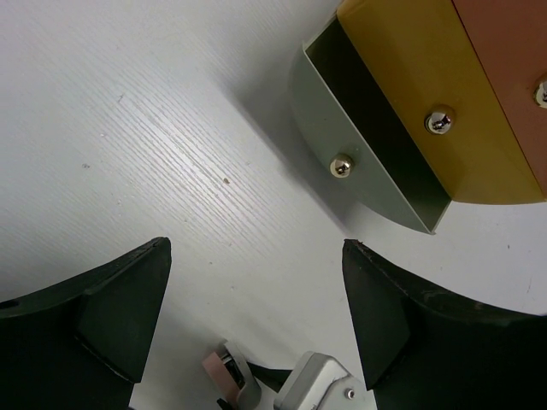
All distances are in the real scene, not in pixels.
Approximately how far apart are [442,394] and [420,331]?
0.012 m

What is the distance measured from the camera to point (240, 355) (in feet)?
1.052

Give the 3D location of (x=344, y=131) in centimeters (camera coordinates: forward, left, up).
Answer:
(28.4, -6.6, 6.5)

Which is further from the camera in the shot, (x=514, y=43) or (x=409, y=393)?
(x=514, y=43)

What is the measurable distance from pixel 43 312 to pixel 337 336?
37.6cm

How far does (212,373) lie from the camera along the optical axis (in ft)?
1.003

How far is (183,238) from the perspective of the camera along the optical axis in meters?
0.307

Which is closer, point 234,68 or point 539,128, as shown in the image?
point 539,128

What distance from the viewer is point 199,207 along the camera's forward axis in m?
0.313

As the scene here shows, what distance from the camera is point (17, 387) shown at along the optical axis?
0.064 m

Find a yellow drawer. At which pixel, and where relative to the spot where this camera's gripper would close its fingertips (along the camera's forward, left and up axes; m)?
[427,77], offset (0.098, -0.125, 0.114)

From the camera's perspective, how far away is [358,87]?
273mm

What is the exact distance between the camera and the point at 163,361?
0.301 metres

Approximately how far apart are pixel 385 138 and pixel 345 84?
0.059 metres

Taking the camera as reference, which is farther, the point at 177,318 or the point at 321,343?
the point at 321,343

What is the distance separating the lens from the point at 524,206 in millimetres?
595

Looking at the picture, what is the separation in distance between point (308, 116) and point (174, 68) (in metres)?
0.127

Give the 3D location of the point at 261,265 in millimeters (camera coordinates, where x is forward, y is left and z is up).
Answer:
(345, 5, -58)
